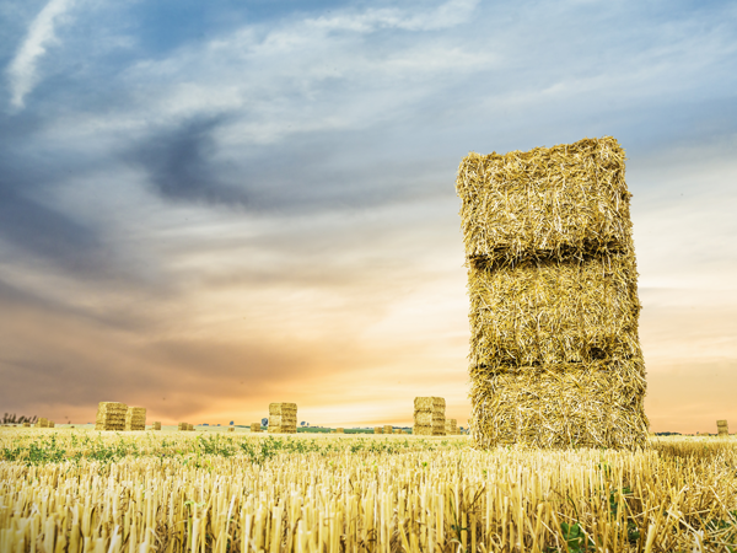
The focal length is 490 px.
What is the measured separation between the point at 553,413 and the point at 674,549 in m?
5.61

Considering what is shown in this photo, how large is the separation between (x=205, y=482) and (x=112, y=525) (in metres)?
0.86

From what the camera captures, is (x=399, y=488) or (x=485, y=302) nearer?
(x=399, y=488)

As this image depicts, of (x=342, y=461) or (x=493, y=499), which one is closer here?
(x=493, y=499)

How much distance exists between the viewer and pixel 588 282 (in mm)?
8344

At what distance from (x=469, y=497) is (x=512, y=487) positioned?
11.6 inches

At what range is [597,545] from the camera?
2.54 m

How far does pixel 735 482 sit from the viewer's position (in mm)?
4242

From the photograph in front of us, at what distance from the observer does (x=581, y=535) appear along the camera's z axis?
3.05 metres

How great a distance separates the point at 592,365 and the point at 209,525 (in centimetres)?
722

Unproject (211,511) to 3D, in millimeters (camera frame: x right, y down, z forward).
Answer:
(-794, 1193, 2465)

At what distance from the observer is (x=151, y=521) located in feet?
8.06

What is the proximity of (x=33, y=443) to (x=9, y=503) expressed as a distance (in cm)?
865

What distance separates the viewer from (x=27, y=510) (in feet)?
8.71

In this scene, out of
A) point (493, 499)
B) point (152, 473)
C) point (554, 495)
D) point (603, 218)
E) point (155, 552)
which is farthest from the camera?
point (603, 218)

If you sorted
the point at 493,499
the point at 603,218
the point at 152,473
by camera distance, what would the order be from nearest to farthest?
the point at 493,499
the point at 152,473
the point at 603,218

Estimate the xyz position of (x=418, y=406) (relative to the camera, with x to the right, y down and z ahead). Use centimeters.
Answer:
(229, 597, 2238)

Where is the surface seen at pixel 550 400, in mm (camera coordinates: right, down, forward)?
(3038, 2056, 8094)

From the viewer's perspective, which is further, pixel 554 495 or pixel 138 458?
pixel 138 458

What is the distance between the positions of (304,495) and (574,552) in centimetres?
158

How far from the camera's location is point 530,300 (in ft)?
27.8

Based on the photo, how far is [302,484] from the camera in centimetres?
320

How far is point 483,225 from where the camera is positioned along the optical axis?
8789 mm
